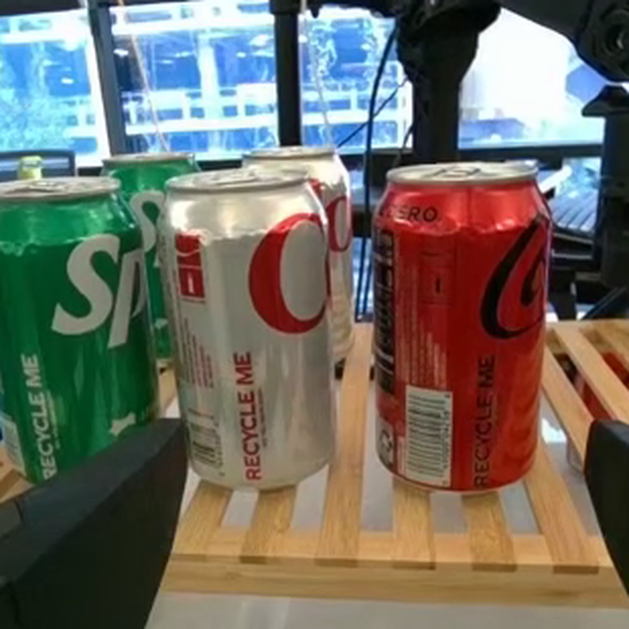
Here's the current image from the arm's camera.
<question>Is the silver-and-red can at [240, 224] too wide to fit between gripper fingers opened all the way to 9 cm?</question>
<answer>no</answer>
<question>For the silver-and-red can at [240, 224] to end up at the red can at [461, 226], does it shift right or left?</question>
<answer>right</answer>
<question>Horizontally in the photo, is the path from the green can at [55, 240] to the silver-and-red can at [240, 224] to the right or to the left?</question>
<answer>right</answer>
